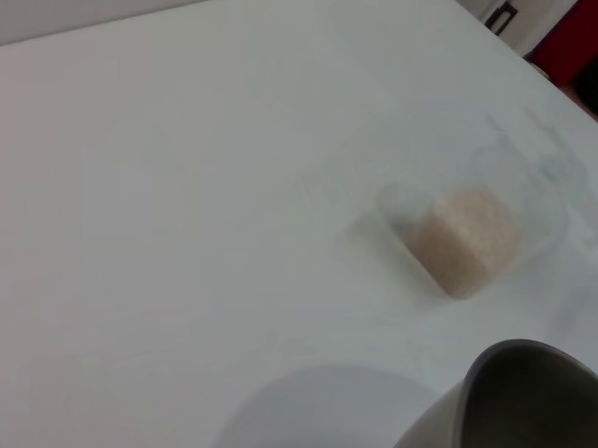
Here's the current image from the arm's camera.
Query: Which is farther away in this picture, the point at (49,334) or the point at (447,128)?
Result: point at (447,128)
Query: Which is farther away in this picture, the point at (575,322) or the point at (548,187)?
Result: point at (548,187)
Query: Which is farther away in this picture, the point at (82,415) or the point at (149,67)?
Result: point at (149,67)
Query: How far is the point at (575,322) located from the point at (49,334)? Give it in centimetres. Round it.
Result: 36
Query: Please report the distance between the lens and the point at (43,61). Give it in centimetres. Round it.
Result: 41
